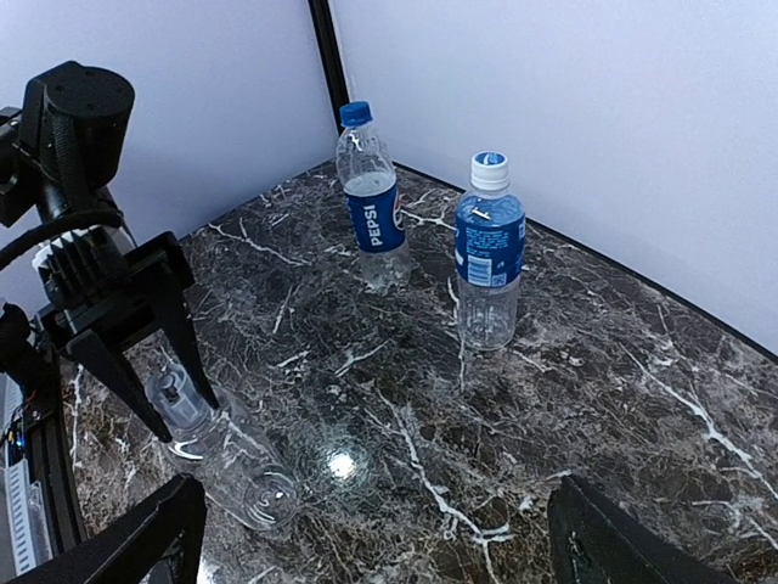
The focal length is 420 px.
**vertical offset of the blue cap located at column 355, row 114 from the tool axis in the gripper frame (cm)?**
8 centimeters up

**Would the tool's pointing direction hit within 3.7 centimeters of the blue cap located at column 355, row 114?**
nope

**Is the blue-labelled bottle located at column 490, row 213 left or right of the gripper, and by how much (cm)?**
9 centimeters to the right

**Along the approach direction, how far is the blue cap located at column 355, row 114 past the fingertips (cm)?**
36 centimeters

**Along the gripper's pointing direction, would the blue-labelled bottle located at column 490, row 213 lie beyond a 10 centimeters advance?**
yep

